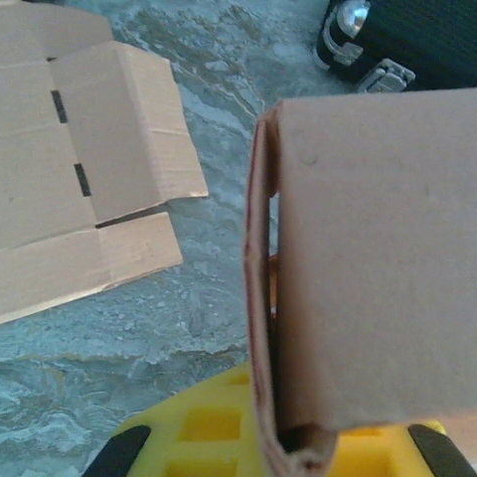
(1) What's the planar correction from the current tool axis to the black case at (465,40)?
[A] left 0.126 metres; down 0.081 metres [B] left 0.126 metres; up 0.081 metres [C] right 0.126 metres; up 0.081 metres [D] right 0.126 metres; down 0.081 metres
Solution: C
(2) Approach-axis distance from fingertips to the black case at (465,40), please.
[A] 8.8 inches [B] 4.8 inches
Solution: A
